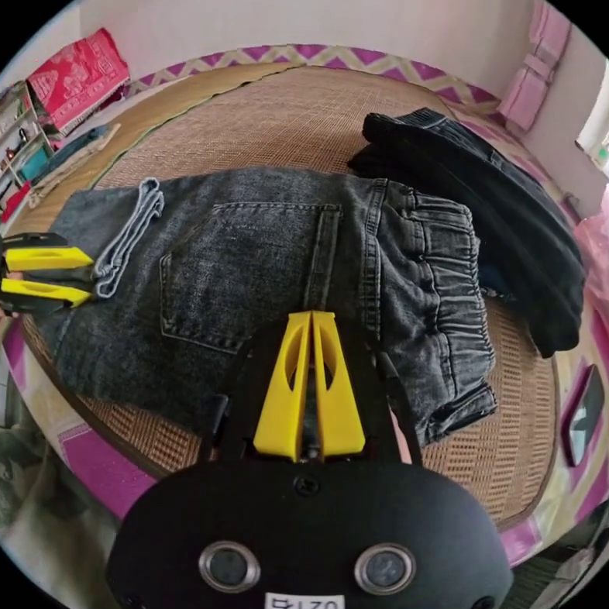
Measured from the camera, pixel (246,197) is 26 cm away.
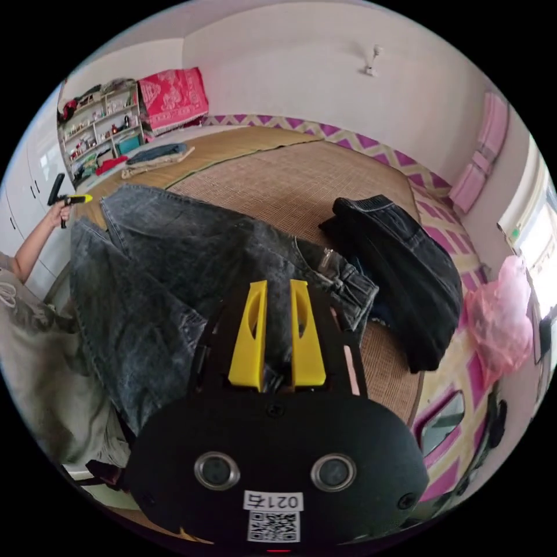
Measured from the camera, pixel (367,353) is 27 cm away.
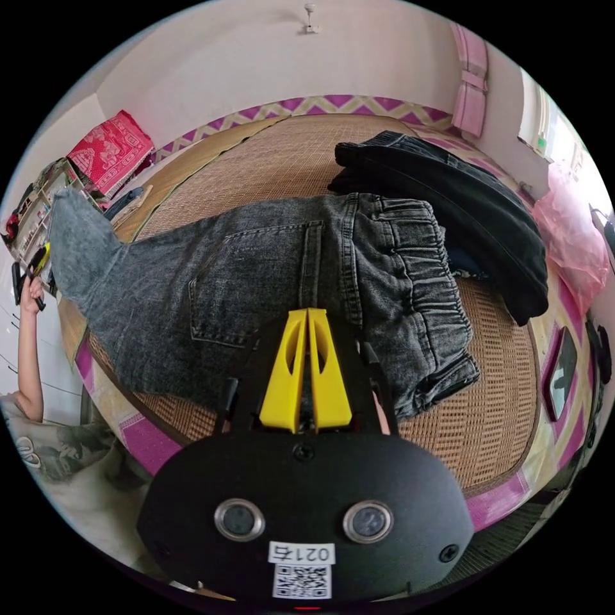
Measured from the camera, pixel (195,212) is 37 cm away.
